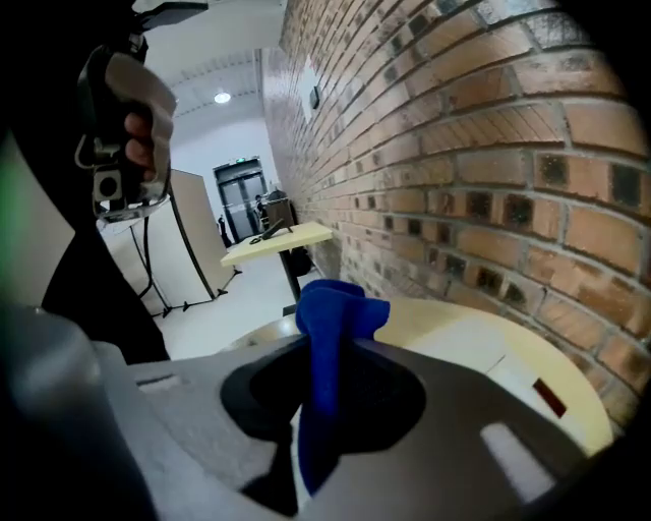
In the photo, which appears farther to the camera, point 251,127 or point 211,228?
point 251,127

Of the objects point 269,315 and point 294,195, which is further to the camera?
point 294,195

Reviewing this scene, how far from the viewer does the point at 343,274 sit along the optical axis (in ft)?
3.309

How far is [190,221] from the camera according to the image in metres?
1.599

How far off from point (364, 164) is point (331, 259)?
2.755 ft

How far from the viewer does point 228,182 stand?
444.4 centimetres

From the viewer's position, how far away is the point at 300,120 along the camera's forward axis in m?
0.831

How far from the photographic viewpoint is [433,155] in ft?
0.719

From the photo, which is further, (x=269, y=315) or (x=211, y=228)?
(x=211, y=228)

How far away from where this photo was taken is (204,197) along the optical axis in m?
1.990

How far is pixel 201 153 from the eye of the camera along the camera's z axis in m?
3.753

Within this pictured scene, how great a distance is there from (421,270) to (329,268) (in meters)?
1.038

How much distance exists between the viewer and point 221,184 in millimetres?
4406

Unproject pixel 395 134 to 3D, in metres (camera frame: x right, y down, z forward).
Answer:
(0.156, -0.288, 0.278)

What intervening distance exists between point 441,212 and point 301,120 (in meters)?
1.084

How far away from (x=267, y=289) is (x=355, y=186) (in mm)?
1687

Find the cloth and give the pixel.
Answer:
[331, 326]

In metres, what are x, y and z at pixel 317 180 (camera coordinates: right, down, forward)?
(-0.060, -0.508, 0.916)
